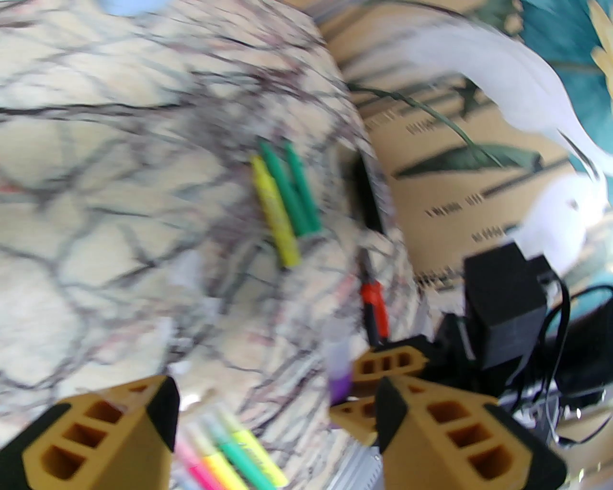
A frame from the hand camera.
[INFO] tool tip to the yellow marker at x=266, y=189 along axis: 0.24m.
